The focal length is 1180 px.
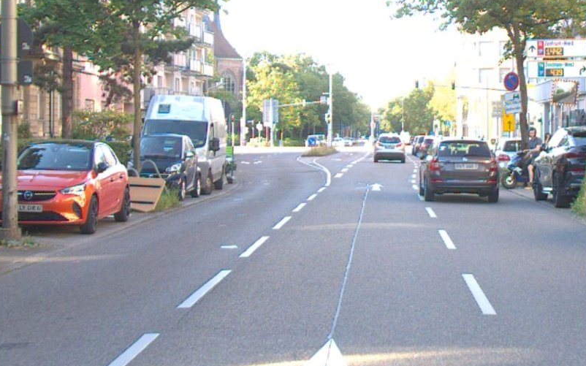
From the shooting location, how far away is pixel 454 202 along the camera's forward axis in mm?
26949

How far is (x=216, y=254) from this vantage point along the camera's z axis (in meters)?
15.9

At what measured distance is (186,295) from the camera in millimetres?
11827

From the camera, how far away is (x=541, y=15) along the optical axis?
35.5 metres

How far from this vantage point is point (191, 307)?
10.9 metres

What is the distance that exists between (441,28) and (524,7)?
6500 millimetres

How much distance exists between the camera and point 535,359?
26.9 feet

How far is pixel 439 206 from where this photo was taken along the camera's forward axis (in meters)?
25.7

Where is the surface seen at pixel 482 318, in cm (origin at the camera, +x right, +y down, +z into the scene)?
(161, 110, 998)

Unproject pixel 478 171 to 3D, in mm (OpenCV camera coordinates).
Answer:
(4141, -248, 26215)

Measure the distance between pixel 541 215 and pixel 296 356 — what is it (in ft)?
50.0

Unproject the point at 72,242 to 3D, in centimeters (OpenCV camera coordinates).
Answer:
(-338, 86, 1858)

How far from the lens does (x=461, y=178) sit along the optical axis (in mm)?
26142

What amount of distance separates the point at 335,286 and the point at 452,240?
17.9 ft

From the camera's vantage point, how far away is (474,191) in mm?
26331

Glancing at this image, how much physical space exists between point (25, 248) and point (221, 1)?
928cm
